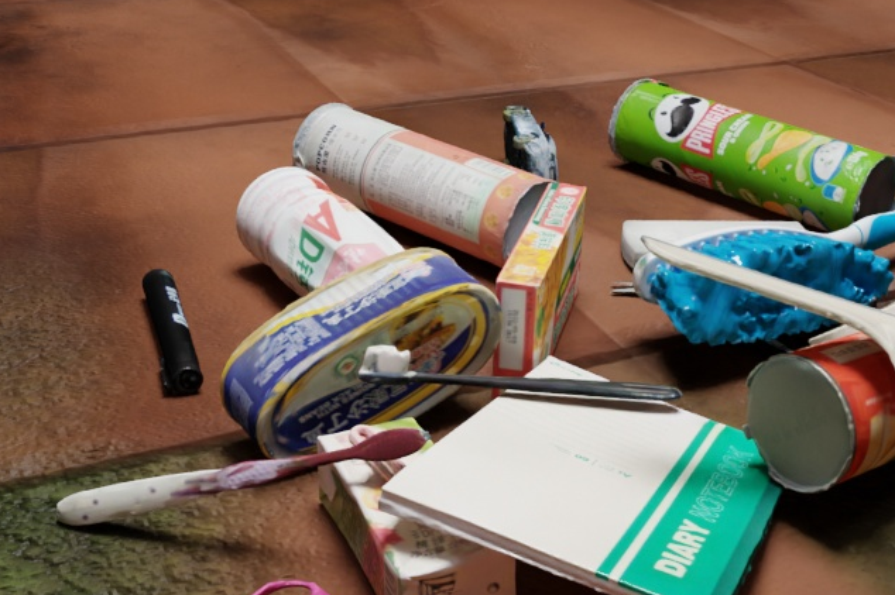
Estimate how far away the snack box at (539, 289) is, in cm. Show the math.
Edges: (550, 181), (525, 374)
Real size parallel to the image plane: about 11.7 cm
Size in pixels = sqrt((550 - 525)^2 + (374 - 181)^2) = 195 px
Focal length: about 1300 px
Depth = focal length * real size / size in pixels = 1300 * 11.7 / 195 = 78.0 cm
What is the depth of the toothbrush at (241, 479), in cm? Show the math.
Edges: (56, 514), (425, 434)
Real size parallel to the image plane: about 17.4 cm
Size in pixels = sqrt((425 - 56)^2 + (514 - 434)^2) = 378 px
Depth = focal length * real size / size in pixels = 1300 * 17.4 / 378 = 59.8 cm
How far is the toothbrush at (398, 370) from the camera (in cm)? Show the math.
Edges: (360, 364), (677, 389)
Real size parallel to the image plane: about 16.2 cm
Size in pixels = sqrt((677 - 360)^2 + (389 - 364)^2) = 318 px
Depth = focal length * real size / size in pixels = 1300 * 16.2 / 318 = 66.2 cm
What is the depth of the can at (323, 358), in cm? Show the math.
Edges: (232, 419), (491, 291)
Real size parallel to the image plane: about 15.2 cm
Size in pixels = sqrt((491 - 232)^2 + (419 - 291)^2) = 289 px
Depth = focal length * real size / size in pixels = 1300 * 15.2 / 289 = 68.4 cm
